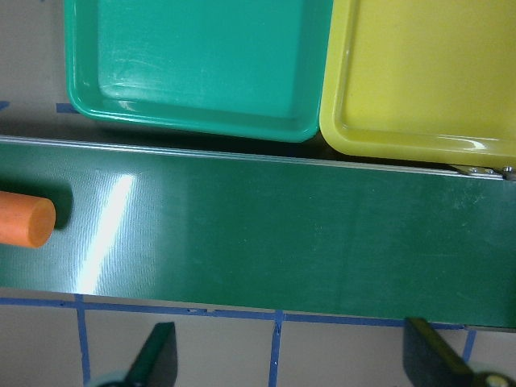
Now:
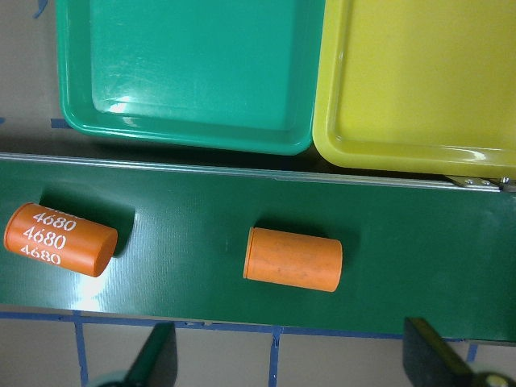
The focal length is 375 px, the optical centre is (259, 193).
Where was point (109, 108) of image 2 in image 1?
[115, 93]
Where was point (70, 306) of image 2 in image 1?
[71, 290]
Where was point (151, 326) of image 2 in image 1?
[153, 313]
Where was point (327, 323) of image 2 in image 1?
[331, 309]
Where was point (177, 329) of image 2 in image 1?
[180, 316]
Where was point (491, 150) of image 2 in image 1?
[493, 140]
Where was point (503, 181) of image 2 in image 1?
[506, 169]
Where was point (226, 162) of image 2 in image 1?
[232, 149]
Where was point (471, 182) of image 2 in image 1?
[475, 171]
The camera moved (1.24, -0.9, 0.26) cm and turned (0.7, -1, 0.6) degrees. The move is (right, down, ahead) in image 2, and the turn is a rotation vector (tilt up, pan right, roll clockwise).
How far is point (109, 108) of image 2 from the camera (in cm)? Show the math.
In image 1: (115, 93)
Lens distortion: small
With the camera's turn undone = (115, 93) rotated by (-0.7, 1, -0.6) degrees = (122, 100)
Parallax in x = 122 − 109 = 13 px
Pixels from centre = 122 − 259 = -137 px
Depth = (focal length × move right − pixels from centre × move ahead) ÷ parallax = (375 × 1.24 − (-137) × 0.26) ÷ 13 = (465 − (-35.62)) ÷ 13 = 500.62 ÷ 13 = 38.5 cm
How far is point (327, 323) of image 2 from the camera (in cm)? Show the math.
In image 1: (331, 309)
Lens distortion: small
With the camera's turn undone = (331, 309) rotated by (-0.7, 1, -0.6) degrees = (339, 314)
Parallax in x = 339 − 327 = 12 px
Pixels from centre = 339 − 259 = 80 px
Depth = (focal length × move right − pixels from centre × move ahead) ÷ parallax = (375 × 1.24 − 80 × 0.26) ÷ 12 = (465 − 20.8) ÷ 12 = 444.2 ÷ 12 = 37.0 cm
